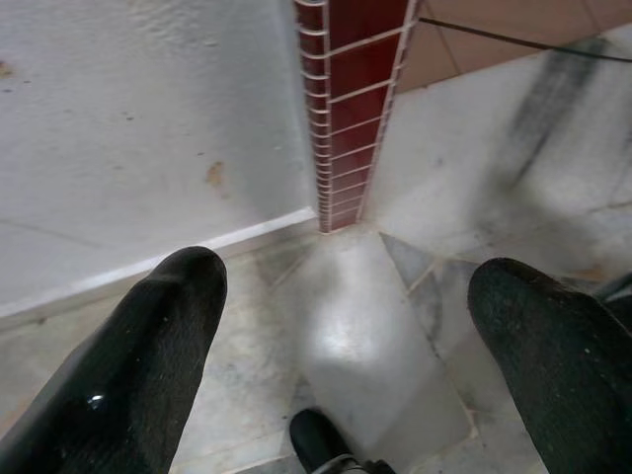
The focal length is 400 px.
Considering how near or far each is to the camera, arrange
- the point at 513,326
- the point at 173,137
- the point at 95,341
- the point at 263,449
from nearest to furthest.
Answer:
the point at 95,341
the point at 513,326
the point at 173,137
the point at 263,449

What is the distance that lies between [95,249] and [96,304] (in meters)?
0.248

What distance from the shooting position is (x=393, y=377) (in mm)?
645

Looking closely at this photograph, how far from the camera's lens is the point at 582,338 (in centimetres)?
6.6

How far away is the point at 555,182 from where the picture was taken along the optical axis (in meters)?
0.711

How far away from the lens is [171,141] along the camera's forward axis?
312mm

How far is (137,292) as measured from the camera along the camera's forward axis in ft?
0.240

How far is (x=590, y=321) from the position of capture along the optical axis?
0.068 m

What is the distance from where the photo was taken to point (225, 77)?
258 mm

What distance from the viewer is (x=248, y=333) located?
665mm

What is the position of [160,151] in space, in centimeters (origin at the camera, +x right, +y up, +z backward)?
(-12.6, 6.8, -32.0)

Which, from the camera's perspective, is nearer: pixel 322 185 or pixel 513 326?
pixel 513 326

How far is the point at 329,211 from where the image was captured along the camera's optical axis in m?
0.566

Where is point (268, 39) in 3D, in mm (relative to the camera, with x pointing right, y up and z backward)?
(-30, 117, -237)

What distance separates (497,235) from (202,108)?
571 millimetres

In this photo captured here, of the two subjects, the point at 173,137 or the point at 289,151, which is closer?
the point at 173,137

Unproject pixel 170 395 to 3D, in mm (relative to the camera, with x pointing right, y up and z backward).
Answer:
(-26, -28, -70)

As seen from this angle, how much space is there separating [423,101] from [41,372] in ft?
2.670

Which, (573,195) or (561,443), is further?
(573,195)

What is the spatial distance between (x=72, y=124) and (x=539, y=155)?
2.403 feet

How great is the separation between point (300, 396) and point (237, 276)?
221 mm

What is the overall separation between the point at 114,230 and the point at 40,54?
0.892ft

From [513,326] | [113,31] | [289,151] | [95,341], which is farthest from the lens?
[289,151]
